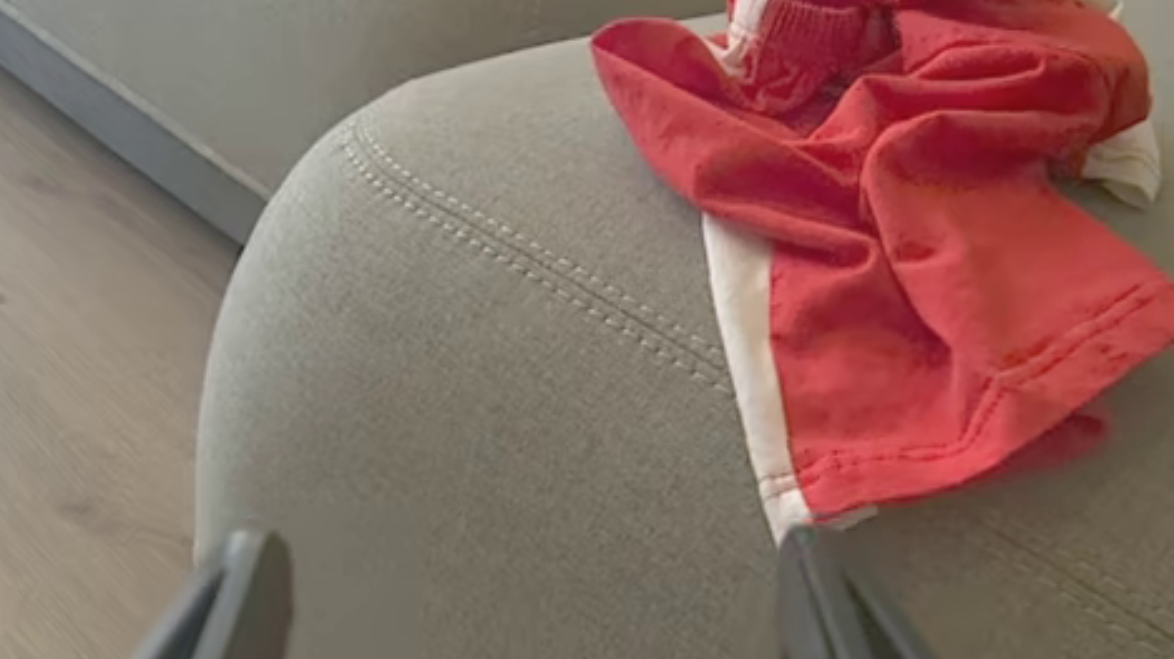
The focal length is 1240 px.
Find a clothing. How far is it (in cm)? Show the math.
Location: (916, 84)
Opposite edges: (704, 226), (1141, 59)
Span in pixels = sqrt((1141 - 704)^2 + (226 - 59)^2) = 468 px
Physical span ≈ 14.7 cm
Depth = focal length * physical span / span in pixels = 1240 * 14.7 / 468 = 38.9 cm
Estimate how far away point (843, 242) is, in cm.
35.3
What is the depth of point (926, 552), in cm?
32.0
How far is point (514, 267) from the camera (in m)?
0.392
